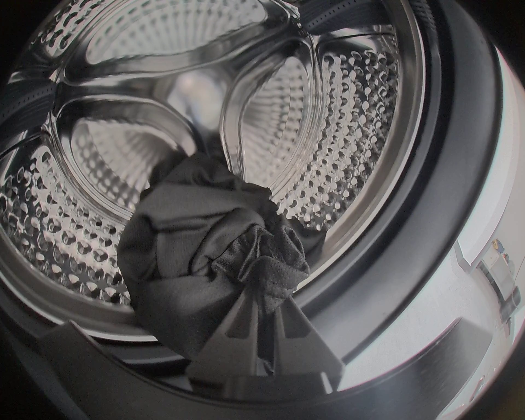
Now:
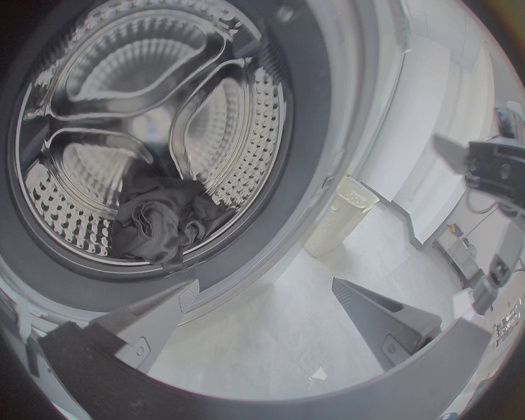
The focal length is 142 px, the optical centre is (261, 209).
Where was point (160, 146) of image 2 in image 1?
[208, 128]
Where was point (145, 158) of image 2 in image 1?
[182, 144]
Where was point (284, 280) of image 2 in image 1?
hidden
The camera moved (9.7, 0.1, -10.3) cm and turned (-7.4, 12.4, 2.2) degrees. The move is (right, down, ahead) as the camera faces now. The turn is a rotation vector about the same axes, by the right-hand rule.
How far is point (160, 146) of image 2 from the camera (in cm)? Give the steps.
Match in image 1: (208, 128)
Lens distortion: too large to triangulate
Depth by eye ≈ 24.4 cm
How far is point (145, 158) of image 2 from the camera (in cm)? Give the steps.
Match in image 1: (182, 144)
Lens distortion: too large to triangulate
Depth by eye ≈ 23.8 cm
